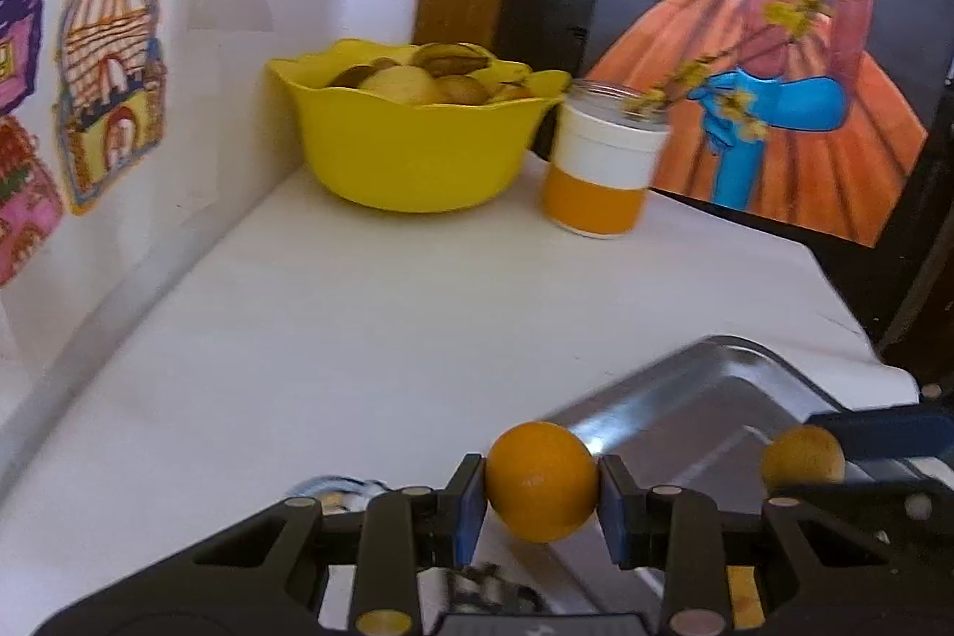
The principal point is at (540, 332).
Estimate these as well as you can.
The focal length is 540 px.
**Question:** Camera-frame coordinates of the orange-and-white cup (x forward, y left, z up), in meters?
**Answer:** (0.366, -0.041, 0.110)

